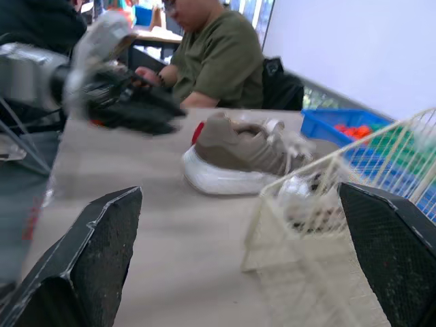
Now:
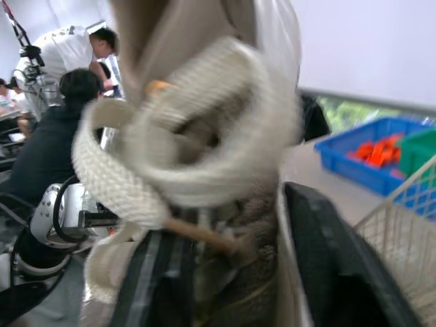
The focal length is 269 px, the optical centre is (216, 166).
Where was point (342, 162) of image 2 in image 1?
[323, 127]
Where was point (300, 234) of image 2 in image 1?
on the gripper
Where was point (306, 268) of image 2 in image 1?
on the gripper
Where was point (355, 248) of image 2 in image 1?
on the gripper
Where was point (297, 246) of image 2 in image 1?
on the gripper
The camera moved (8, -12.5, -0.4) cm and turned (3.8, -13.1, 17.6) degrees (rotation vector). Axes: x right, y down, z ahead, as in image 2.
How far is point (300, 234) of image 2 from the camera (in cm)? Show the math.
Match in image 1: it moves with the camera, so can't triangulate
Depth ≈ 7.7 cm
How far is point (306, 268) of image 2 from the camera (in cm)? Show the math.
Match in image 1: it moves with the camera, so can't triangulate
Depth ≈ 7.4 cm
